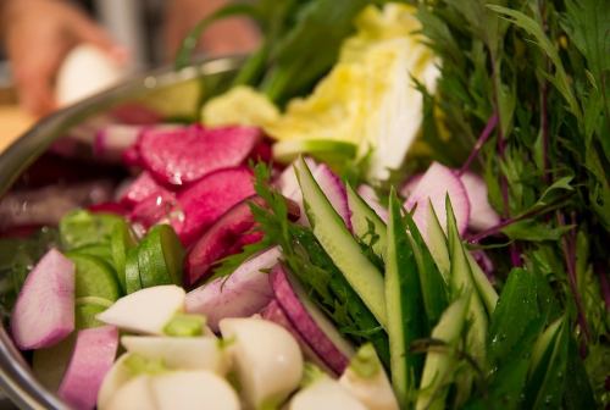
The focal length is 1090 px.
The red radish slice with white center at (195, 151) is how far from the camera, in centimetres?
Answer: 66.7 cm
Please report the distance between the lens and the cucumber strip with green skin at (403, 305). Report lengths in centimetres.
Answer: 45.8 cm
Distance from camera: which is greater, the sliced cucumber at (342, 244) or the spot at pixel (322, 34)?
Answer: the spot at pixel (322, 34)
